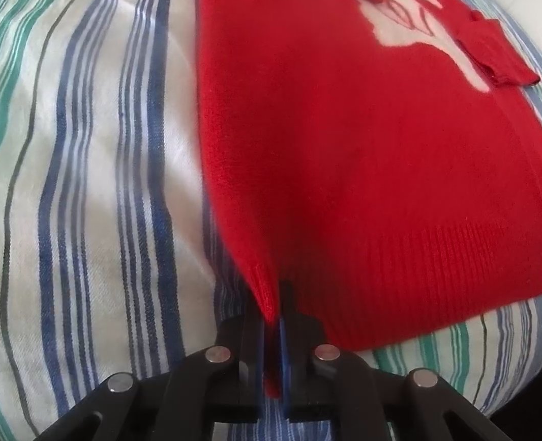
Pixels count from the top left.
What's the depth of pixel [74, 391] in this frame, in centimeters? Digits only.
6.7
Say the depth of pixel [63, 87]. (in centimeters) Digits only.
9.6
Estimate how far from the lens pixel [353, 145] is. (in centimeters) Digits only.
12.7
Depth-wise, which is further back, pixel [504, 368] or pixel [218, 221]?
pixel [504, 368]
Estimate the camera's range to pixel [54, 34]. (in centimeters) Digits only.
10.2
